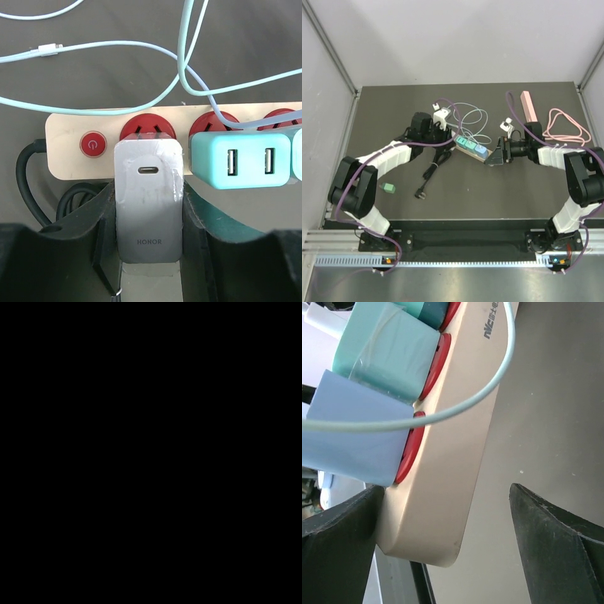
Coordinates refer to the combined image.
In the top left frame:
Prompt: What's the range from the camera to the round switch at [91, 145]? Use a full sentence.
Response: The round switch at [91, 145] appears at a camera distance of 6.0 in.

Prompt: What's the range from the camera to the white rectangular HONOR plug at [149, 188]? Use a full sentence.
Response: The white rectangular HONOR plug at [149, 188] appears at a camera distance of 4.2 in.

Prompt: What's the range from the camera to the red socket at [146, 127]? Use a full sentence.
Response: The red socket at [146, 127] appears at a camera distance of 5.9 in.

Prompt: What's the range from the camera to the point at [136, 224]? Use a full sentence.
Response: The point at [136, 224] appears at a camera distance of 4.2 in.

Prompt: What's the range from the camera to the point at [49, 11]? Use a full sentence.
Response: The point at [49, 11] appears at a camera distance of 9.2 in.

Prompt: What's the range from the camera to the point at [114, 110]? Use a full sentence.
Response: The point at [114, 110] appears at a camera distance of 5.9 in.

